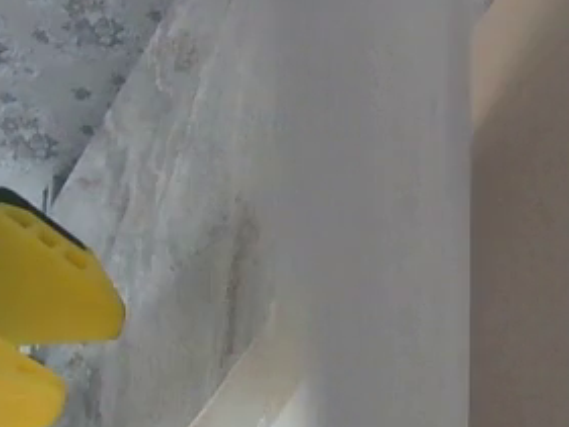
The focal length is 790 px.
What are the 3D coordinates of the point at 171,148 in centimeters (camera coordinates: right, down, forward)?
(-6.2, -3.6, 46.9)

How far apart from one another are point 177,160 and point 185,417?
0.18m

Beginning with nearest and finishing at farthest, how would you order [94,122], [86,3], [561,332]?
[561,332]
[86,3]
[94,122]

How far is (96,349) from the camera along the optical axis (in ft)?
1.45

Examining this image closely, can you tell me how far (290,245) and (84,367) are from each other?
0.20 metres

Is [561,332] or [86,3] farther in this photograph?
[86,3]

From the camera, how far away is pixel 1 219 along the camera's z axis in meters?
0.31

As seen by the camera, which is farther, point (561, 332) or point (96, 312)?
point (96, 312)

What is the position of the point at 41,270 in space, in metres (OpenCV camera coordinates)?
(-0.088, 0.022, 0.310)

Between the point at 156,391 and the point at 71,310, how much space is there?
0.198 ft

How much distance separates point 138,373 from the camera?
377 millimetres

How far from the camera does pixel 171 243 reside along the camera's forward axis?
0.41m

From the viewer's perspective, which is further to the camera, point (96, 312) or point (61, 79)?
point (61, 79)

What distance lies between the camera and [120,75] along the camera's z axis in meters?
0.69

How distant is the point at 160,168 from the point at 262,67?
0.343 ft

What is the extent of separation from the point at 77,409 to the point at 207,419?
0.16 m

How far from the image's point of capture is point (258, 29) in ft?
1.39

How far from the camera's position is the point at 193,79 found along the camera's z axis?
48.8 cm

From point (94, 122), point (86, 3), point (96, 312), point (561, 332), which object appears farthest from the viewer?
point (94, 122)

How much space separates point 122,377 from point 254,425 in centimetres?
14.3

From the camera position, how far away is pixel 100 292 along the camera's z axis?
1.022ft

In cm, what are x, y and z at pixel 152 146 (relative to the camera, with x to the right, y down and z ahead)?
(-7.7, -3.9, 50.3)

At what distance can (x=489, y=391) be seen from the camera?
179mm
